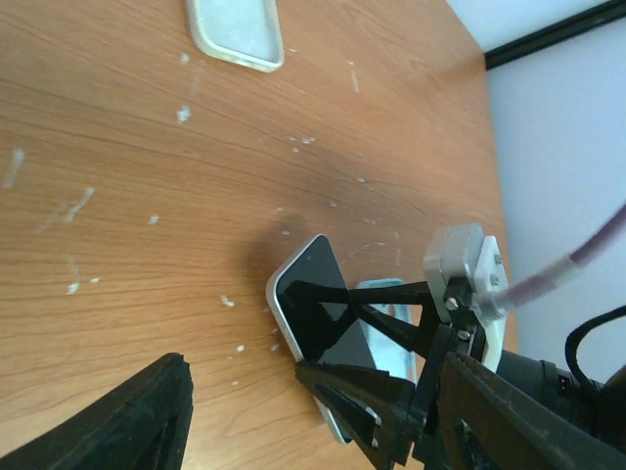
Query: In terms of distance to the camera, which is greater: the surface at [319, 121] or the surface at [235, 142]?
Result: Of the surface at [319, 121] and the surface at [235, 142], the camera is farther from the surface at [319, 121].
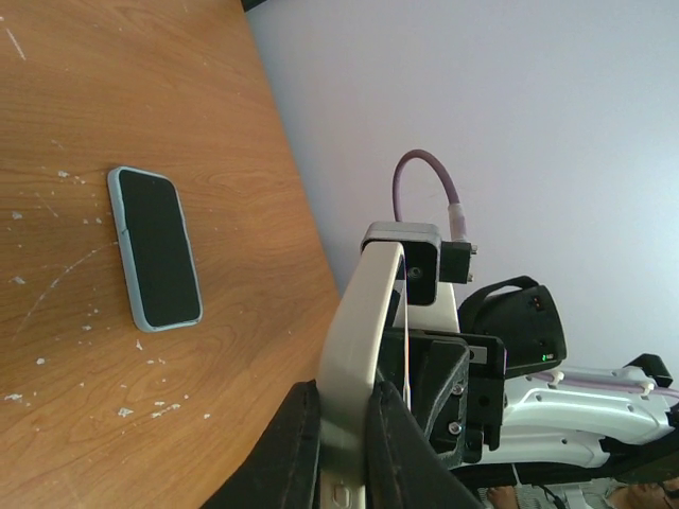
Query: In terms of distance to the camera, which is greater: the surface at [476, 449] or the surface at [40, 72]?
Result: Of the surface at [476, 449] and the surface at [40, 72], the camera is farther from the surface at [40, 72].
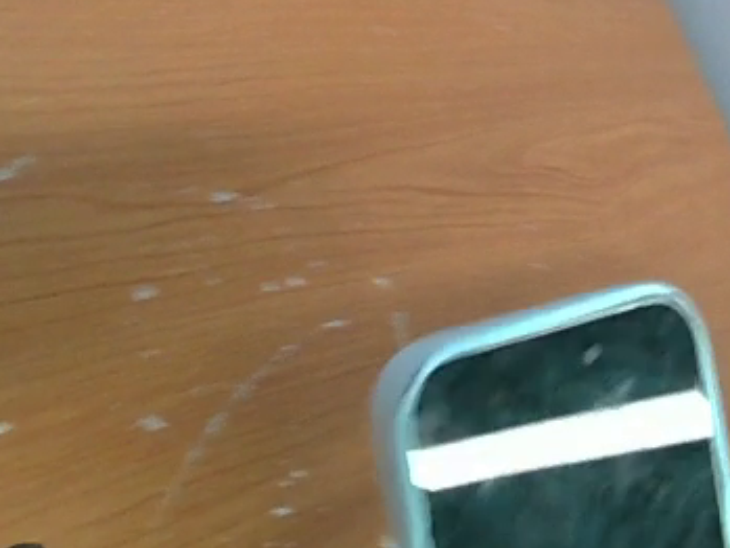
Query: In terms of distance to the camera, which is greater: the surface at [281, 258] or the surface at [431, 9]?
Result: Of the surface at [281, 258] and the surface at [431, 9], the camera is farther from the surface at [431, 9].
